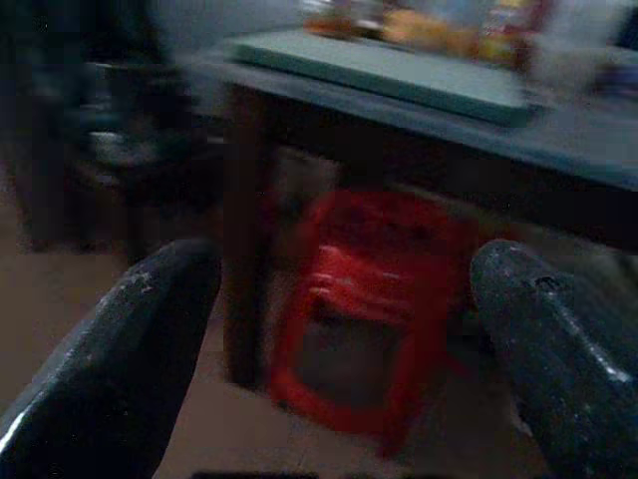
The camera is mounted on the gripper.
Which is nearer to us in this shot, the point at x=257, y=384 or the point at x=307, y=26? Answer in JSON.
=> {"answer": "point at x=307, y=26"}
Which is nearer to us in this shot, the point at x=541, y=145 or the point at x=27, y=109? Answer in JSON.
=> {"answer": "point at x=541, y=145"}
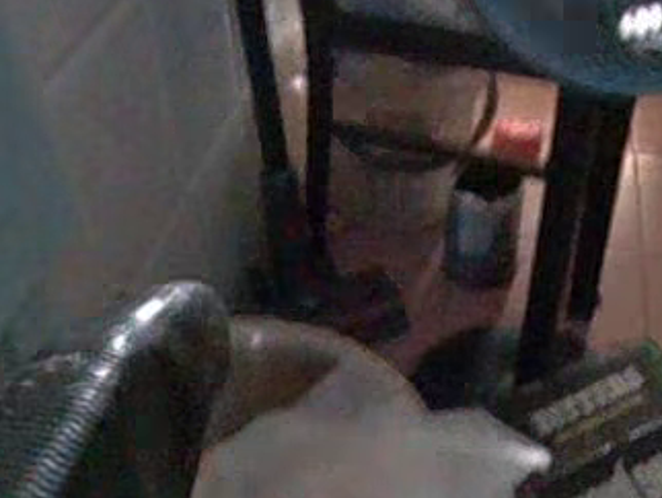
Which is nearer to us in this shot, the point at x=336, y=136 or the point at x=652, y=396? Answer in JSON.
=> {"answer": "point at x=652, y=396"}
Which is nearer to us in this shot, the point at x=284, y=429 or the point at x=416, y=15? Answer in JSON.
=> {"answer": "point at x=284, y=429"}
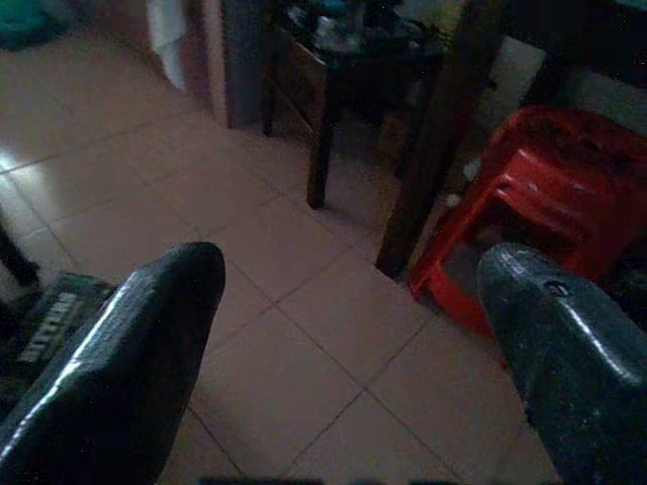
Which is nearer to us in this shot, the point at x=493, y=33 or the point at x=203, y=409? Answer in JSON.
=> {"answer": "point at x=493, y=33"}
Which is nearer to us in this shot, the point at x=309, y=180 or the point at x=599, y=123? Answer in JSON.
=> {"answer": "point at x=599, y=123"}
